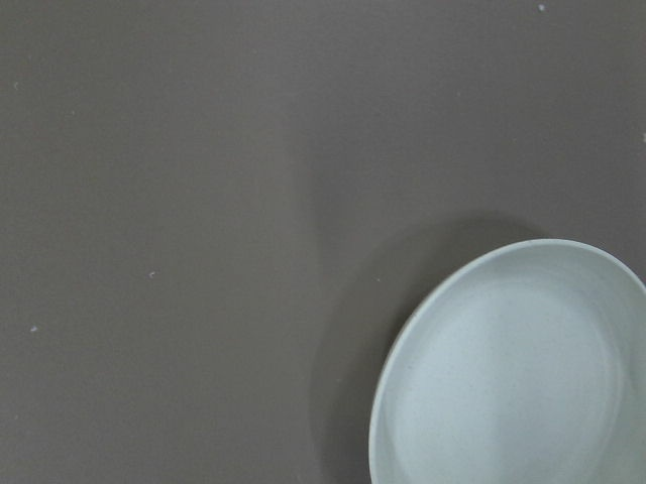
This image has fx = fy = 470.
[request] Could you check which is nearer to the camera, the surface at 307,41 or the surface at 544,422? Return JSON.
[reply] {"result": "surface at 307,41"}
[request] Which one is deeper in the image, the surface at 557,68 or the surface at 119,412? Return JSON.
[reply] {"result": "surface at 557,68"}
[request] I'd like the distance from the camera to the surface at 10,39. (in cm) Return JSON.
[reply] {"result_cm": 19.4}
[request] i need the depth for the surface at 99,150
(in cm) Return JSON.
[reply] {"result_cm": 20.7}
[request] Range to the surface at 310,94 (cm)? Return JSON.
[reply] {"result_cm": 23.2}
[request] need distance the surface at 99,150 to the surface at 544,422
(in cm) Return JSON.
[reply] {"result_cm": 28.9}
